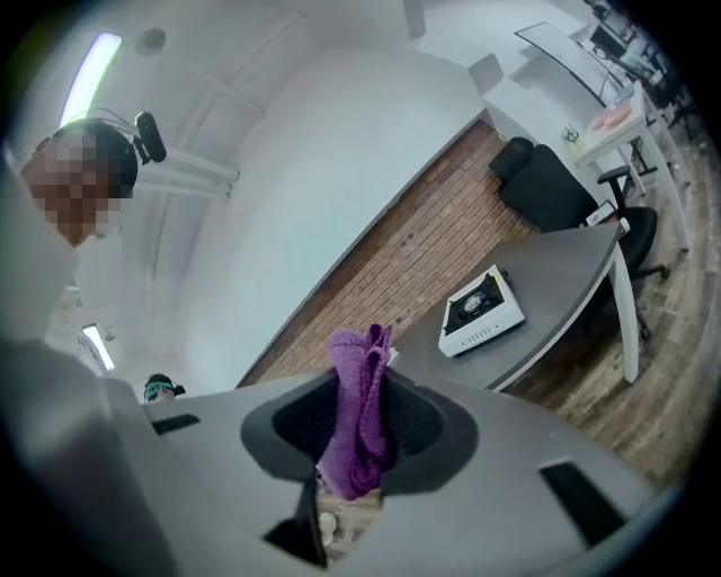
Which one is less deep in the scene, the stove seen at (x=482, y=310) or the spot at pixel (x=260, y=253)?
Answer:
stove seen at (x=482, y=310)
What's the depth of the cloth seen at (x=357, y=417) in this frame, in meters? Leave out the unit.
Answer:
0.087
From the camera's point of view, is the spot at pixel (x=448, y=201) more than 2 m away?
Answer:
No
